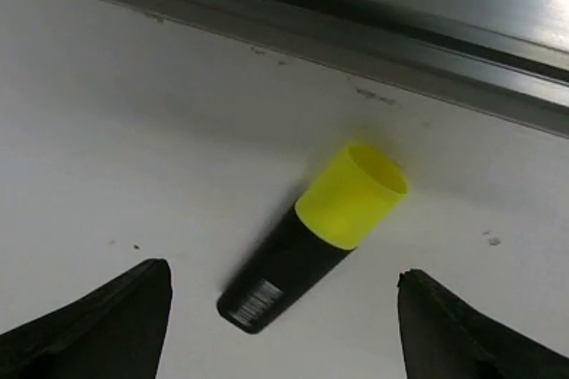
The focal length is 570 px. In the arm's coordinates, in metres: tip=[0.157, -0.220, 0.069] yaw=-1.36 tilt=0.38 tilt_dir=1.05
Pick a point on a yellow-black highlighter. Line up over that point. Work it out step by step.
Yellow-black highlighter: at (312, 241)
Spot straight below the gripper: (328, 181)
Gap right in the image ≈ -0.005 m
Gap up in the image ≈ -0.027 m
Image right, in the arm's axes = (cos(yaw), sin(yaw)) = (cos(-1.36), sin(-1.36)) = (0.209, -0.978)
Image up, in the arm's axes = (-sin(yaw), cos(yaw)) = (0.978, 0.209)
Move = gap right · image right + gap up · image up = -0.005 · (0.209, -0.978) + (-0.027) · (0.978, 0.209) = (-0.027, -0.001) m
Goal = tip + move = (0.157, -0.220) + (-0.027, -0.001) = (0.130, -0.221) m
Distance to move = √((-0.027)² + (-0.001)²) = 0.027 m
Lined up to begin with (within 0.02 m)? 0.027 ≥ 0.02, so no
